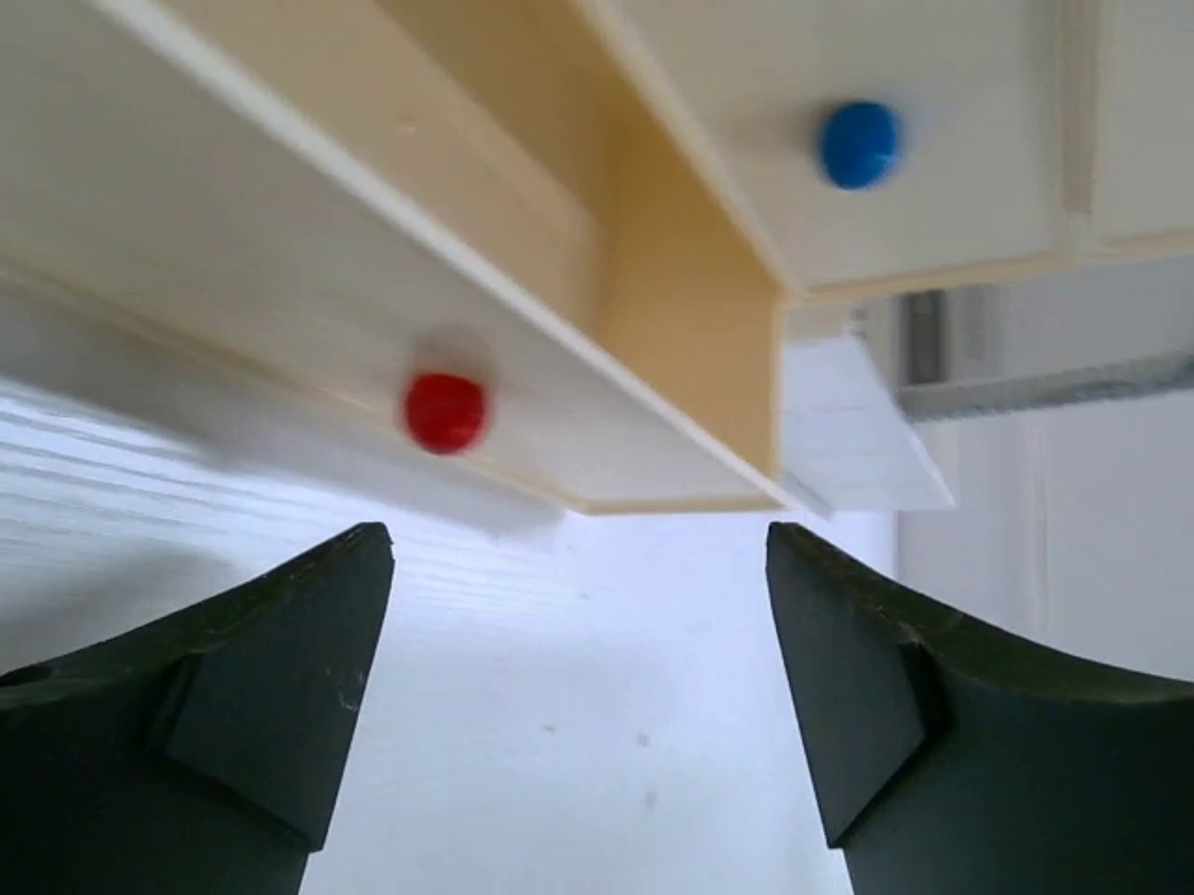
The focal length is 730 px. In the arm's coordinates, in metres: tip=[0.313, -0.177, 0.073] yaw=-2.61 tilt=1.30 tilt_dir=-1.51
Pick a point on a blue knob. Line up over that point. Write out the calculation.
Blue knob: pixel (860, 144)
Spot straight below the gripper: (352, 543)
Offset right in the image ≈ 0.033 m
Offset up in the image ≈ 0.086 m
Image right, in the arm's axes = (cos(yaw), sin(yaw)) = (cos(-2.61), sin(-2.61)) = (-0.862, -0.507)
Image up, in the arm's axes = (-sin(yaw), cos(yaw)) = (0.507, -0.862)
Move = offset right · image right + offset up · image up = 0.033 · (-0.862, -0.507) + 0.086 · (0.507, -0.862) = (0.015, -0.091) m
New position = tip + move = (0.313, -0.177) + (0.015, -0.091) = (0.328, -0.268) m
Length of the move = √(0.015² + (-0.091)²) = 0.092 m
Lined up before the move (within 0.02 m)? 0.092 ≥ 0.02, so no
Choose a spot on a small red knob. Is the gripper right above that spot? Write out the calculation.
Small red knob: pixel (444, 409)
Spot straight below the gripper: (352, 543)
Offset right in the image ≈ -0.015 m, after correcting for the viewing angle (in raw pixels, the point is right of the landing spot)
Offset up in the image ≈ 0.026 m
Image right, in the arm's axes = (cos(yaw), sin(yaw)) = (cos(-2.61), sin(-2.61)) = (-0.862, -0.507)
Image up, in the arm's axes = (-sin(yaw), cos(yaw)) = (0.507, -0.862)
Move = offset right · image right + offset up · image up = -0.015 · (-0.862, -0.507) + 0.026 · (0.507, -0.862) = (0.026, -0.015) m
New position = tip + move = (0.313, -0.177) + (0.026, -0.015) = (0.339, -0.192) m
Length of the move = √(0.026² + (-0.015)²) = 0.030 m
Lined up (within 0.02 m)? 0.030 ≥ 0.02, so no
